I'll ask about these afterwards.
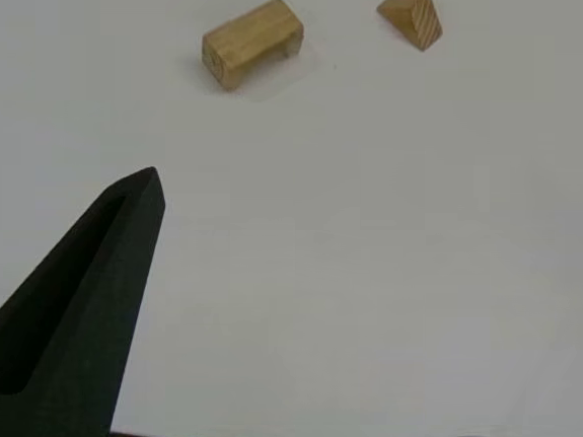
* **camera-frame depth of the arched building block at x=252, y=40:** 413 mm
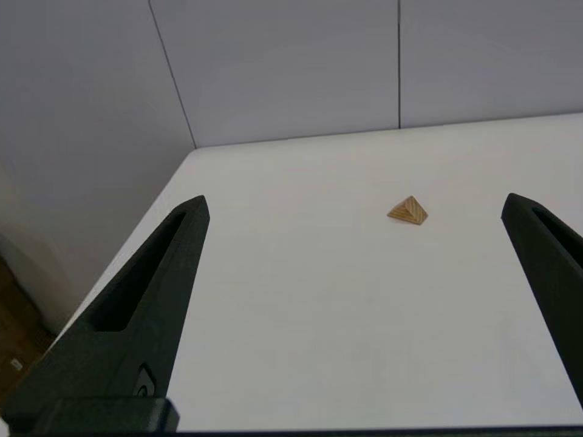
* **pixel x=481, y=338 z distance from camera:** 328 mm
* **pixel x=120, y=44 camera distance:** 690 mm
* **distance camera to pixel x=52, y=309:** 1172 mm
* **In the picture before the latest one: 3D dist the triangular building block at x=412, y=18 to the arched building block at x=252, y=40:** 122 mm
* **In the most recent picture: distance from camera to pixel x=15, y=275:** 1101 mm
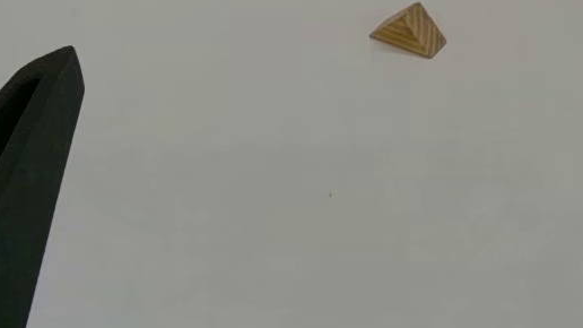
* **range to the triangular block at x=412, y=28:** 481 mm
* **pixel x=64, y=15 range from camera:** 521 mm
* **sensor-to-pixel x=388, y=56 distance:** 478 mm
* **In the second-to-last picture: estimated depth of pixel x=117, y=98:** 751 mm
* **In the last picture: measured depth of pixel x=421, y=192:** 390 mm
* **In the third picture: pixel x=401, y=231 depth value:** 371 mm
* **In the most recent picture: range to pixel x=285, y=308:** 341 mm
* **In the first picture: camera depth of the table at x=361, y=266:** 406 mm
